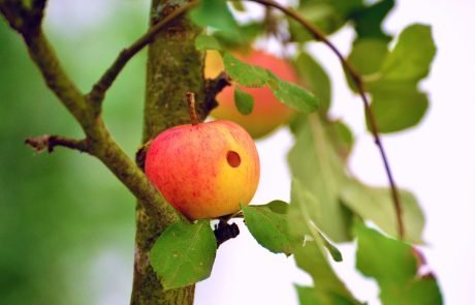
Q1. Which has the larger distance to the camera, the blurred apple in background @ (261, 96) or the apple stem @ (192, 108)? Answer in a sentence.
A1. Of the blurred apple in background @ (261, 96) and the apple stem @ (192, 108), the more distant from the viewpoint is the blurred apple in background.

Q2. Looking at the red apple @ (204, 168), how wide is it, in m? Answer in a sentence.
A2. The physical width of the red apple @ (204, 168) comes out to 0.063 meters.

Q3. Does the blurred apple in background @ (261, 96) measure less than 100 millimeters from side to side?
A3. Yes.

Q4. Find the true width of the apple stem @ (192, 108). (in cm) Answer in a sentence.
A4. For the apple stem @ (192, 108), the width is 0.4 centimeters.

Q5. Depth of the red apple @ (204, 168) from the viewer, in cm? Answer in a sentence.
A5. The red apple @ (204, 168) lies at roughly 60.2 centimeters from the camera.

